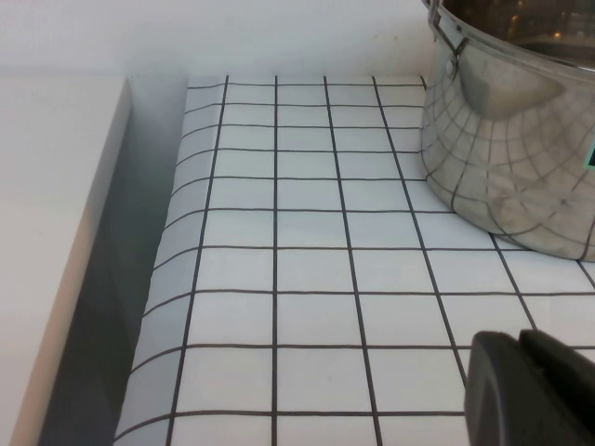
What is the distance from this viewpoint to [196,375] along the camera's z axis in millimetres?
287

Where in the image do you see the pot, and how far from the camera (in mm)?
(511, 139), 330 mm

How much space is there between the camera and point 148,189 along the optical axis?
2.112ft

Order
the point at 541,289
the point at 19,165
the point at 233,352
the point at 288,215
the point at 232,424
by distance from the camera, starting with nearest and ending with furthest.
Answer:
the point at 232,424 < the point at 233,352 < the point at 541,289 < the point at 288,215 < the point at 19,165

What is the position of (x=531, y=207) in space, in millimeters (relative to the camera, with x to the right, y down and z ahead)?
(144, -11, 347)

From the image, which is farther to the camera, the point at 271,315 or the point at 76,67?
the point at 76,67

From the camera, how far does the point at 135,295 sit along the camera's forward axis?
0.728m

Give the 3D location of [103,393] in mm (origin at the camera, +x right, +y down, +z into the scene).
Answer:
(-239, 206, 688)

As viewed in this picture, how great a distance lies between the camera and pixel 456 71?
34.5 centimetres

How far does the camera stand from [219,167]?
1.427ft

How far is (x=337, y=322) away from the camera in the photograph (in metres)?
0.316

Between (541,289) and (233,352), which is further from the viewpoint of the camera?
(541,289)

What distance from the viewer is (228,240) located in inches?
14.56

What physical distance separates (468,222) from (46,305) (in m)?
0.276

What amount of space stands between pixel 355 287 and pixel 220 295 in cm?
8.1

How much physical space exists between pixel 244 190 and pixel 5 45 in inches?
12.22

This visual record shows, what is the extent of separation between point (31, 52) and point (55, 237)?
265mm

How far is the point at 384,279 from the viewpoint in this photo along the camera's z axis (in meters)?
0.344
